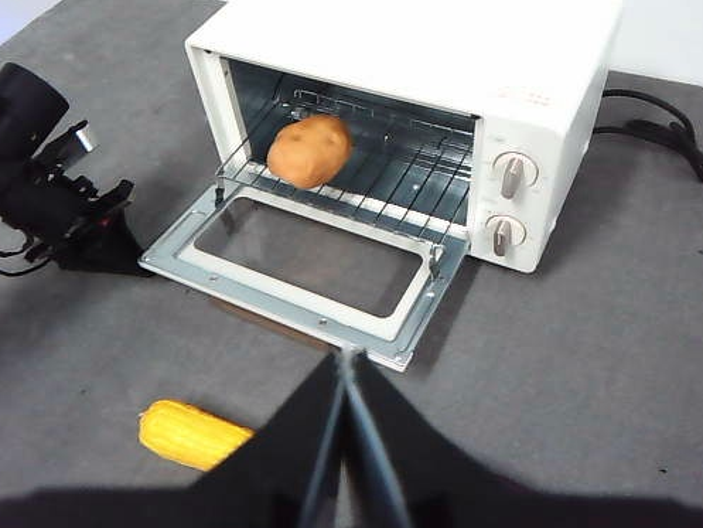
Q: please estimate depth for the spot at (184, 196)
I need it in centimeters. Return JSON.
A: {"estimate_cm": 75.6}
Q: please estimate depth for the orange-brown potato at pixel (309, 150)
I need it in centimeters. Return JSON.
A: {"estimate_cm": 58.9}
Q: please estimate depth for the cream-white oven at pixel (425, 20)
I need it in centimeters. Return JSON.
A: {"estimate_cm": 59.0}
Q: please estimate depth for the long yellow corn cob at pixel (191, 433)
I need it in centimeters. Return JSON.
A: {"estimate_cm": 52.1}
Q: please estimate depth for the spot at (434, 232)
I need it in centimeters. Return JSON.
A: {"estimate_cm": 64.0}
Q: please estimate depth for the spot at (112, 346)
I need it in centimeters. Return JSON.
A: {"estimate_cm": 63.0}
